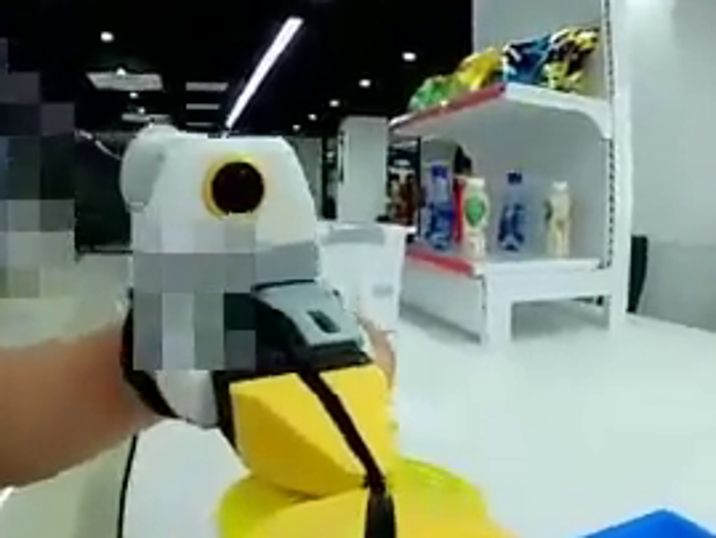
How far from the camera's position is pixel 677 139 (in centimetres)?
245.7

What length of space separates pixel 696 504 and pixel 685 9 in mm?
2923

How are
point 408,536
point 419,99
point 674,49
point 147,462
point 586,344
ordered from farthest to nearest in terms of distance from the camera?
point 674,49, point 419,99, point 586,344, point 147,462, point 408,536

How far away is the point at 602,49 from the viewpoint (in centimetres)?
115.9

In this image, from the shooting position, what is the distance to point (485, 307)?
1.111 metres

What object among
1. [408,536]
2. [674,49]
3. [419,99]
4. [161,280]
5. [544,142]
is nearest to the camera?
[408,536]

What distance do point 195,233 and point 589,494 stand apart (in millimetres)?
471

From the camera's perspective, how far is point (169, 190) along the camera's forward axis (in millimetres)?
222

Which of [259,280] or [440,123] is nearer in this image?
[259,280]

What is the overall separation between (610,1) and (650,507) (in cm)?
114.3

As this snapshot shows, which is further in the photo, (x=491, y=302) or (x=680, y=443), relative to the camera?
(x=491, y=302)

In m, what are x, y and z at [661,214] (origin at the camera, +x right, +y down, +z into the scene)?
(1.554, -0.260, 2.578)

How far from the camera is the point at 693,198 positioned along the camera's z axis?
98.55 inches

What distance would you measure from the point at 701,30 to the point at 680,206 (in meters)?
1.029

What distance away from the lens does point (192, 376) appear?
192mm

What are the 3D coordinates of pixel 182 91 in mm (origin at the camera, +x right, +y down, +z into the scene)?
(-1639, -1610, 4837)

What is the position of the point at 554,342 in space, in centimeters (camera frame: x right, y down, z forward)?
(41.0, 15.8, 112.1)

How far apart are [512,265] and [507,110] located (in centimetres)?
35.5

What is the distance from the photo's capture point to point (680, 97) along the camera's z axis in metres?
2.424

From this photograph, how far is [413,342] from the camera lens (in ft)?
3.772

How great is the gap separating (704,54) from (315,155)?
3.564m

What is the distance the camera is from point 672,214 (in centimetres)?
252.6

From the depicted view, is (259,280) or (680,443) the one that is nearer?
(259,280)
